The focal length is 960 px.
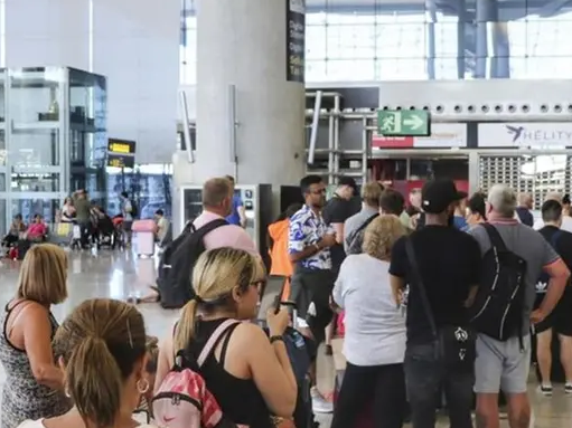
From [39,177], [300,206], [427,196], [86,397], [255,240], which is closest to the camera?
[86,397]

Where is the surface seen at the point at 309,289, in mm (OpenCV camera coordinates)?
(190, 612, 7733)

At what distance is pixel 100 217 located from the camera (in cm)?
3209

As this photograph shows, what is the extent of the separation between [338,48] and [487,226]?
2379cm

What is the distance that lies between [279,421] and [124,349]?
3.91 ft

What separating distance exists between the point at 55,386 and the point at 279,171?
9.29m

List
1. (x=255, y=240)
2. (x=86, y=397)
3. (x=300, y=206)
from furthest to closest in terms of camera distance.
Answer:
(x=255, y=240)
(x=300, y=206)
(x=86, y=397)

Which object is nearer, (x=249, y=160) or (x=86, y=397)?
(x=86, y=397)

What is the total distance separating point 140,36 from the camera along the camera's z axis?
40032 millimetres

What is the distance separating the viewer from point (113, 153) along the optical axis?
34687 mm

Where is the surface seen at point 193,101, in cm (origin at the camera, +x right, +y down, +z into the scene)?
(-249, -304, 2603)

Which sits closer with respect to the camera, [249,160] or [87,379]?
[87,379]

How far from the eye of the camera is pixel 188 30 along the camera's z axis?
123 feet

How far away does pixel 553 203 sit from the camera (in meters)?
8.76

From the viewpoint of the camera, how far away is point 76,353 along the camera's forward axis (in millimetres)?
2205

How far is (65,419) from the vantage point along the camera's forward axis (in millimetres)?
2247

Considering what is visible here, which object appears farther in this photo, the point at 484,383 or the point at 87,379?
the point at 484,383

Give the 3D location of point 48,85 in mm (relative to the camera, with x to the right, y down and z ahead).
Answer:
(-7801, -4238, 32057)

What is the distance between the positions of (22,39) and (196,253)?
3800cm

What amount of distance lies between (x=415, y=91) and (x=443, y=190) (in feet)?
65.5

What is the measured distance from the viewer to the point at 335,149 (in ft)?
41.3

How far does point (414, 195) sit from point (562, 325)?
12.9ft

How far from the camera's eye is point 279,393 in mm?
3141
